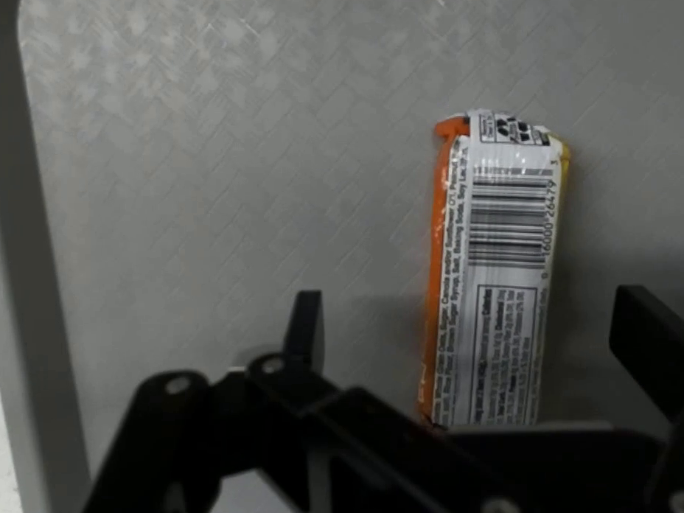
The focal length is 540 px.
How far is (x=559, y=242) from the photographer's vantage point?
195 mm

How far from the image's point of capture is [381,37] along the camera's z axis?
189 mm

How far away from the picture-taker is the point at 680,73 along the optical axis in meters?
0.181

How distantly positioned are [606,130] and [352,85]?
0.092 meters

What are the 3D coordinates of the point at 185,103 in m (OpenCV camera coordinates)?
(-0.057, -0.056, 0.200)

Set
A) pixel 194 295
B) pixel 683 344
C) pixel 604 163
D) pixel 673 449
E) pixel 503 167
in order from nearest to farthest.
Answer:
pixel 673 449 < pixel 683 344 < pixel 503 167 < pixel 604 163 < pixel 194 295

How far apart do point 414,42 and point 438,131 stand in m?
0.034

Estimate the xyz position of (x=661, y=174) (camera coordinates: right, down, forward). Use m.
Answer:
(0.115, -0.029, 0.187)

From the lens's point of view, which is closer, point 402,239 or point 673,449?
point 673,449

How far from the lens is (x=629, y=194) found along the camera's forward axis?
0.190 meters

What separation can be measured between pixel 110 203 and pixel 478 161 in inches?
5.44

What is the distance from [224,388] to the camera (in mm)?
117

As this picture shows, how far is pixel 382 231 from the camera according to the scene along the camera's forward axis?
0.660 feet

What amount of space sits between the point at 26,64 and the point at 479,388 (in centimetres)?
20.0

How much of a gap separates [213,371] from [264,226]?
2.46 inches

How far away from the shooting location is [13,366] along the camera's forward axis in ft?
0.682

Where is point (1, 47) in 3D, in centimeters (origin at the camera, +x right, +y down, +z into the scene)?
(-12.2, -7.5, 19.8)

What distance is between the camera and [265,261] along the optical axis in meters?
0.208

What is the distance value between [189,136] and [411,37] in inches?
3.49

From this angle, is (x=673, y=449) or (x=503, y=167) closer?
(x=673, y=449)

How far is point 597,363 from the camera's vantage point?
0.662 ft

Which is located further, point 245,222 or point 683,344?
point 245,222

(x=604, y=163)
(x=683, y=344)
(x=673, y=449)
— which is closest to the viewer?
(x=673, y=449)
